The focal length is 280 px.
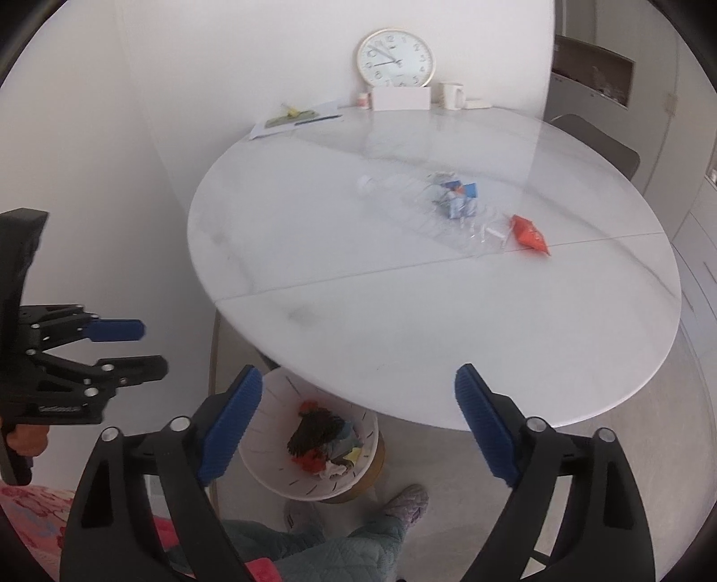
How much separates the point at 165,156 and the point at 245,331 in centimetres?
98.4

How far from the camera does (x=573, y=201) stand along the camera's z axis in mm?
418

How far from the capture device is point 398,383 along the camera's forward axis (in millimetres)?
250

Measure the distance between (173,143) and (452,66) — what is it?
1.08 m

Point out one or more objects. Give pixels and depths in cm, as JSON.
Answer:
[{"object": "desk", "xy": [359, 314], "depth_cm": 30.1}]

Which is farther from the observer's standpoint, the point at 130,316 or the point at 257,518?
the point at 257,518

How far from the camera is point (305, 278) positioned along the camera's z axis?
0.34m

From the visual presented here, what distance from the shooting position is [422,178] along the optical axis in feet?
1.51

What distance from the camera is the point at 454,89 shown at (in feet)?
2.29

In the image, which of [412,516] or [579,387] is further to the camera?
[412,516]

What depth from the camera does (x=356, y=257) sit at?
352 millimetres

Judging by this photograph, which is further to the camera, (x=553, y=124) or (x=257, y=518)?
(x=553, y=124)

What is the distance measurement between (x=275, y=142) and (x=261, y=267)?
484mm

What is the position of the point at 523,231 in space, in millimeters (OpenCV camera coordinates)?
(233, -90, 331)

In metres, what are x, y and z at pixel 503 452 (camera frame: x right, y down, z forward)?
(0.044, 0.047, 0.065)

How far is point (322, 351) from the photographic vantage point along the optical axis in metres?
0.28

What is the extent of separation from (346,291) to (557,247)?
32.8cm

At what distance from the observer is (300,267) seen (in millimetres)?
351
